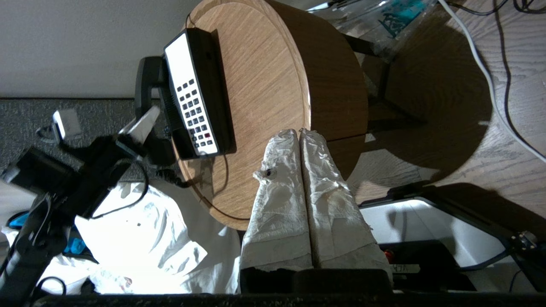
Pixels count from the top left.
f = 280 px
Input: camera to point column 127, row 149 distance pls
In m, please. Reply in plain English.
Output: It's 0.412 m away.
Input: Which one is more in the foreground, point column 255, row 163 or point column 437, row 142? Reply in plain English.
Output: Point column 255, row 163 is in front.
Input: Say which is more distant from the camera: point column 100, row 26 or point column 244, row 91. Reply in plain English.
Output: Probably point column 100, row 26.
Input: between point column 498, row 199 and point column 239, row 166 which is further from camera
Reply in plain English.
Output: Point column 498, row 199 is further.
